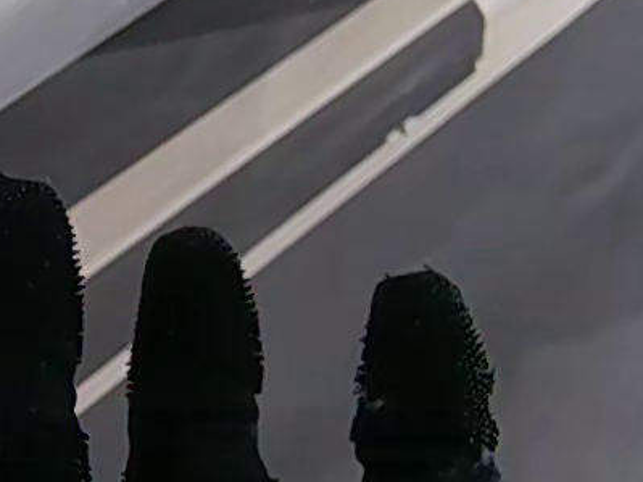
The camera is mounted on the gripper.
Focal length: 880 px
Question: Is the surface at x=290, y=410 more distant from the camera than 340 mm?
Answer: Yep.

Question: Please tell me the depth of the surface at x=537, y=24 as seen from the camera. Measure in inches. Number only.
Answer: 27.5

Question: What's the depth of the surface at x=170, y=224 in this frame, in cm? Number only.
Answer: 53.3

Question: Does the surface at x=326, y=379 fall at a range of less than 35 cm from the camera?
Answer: Nope.

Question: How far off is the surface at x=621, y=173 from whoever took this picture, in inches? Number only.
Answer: 27.9

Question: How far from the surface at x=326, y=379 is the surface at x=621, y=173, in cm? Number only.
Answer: 29.7

